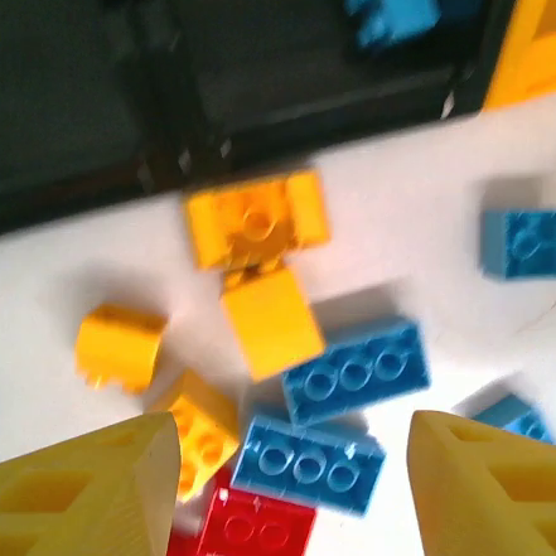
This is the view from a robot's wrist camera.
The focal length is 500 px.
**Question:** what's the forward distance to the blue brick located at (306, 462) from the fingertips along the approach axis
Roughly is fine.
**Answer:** 9 centimetres

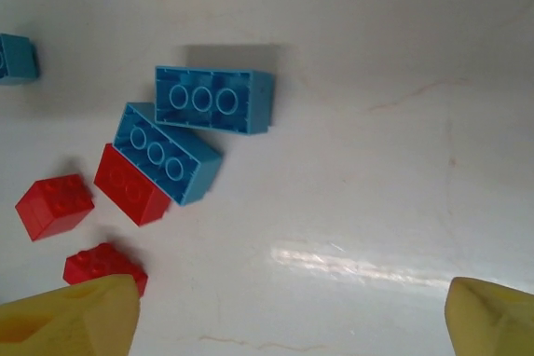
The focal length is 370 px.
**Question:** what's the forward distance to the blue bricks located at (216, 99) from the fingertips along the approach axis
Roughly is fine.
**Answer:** 11 centimetres

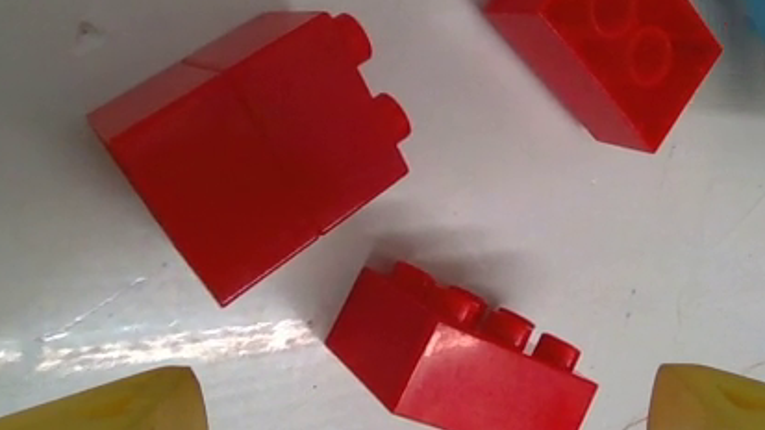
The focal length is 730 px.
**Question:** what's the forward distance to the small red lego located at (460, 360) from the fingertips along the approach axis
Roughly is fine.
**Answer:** 4 centimetres

